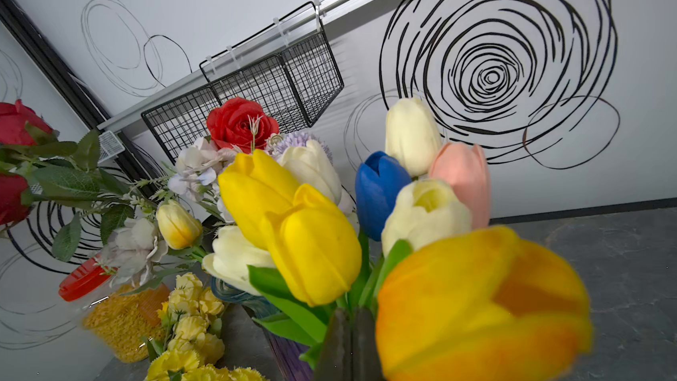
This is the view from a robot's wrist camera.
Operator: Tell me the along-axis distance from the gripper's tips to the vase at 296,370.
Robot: about 0.122 m
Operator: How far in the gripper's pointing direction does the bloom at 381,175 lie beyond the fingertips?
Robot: about 0.055 m
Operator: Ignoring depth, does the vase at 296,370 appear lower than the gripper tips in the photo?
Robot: yes
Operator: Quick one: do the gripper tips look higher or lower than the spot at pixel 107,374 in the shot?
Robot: higher
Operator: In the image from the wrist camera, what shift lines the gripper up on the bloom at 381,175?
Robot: 0.014 m right and 0.026 m up
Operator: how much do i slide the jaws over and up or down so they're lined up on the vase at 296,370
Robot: 0.066 m left and 0.255 m down
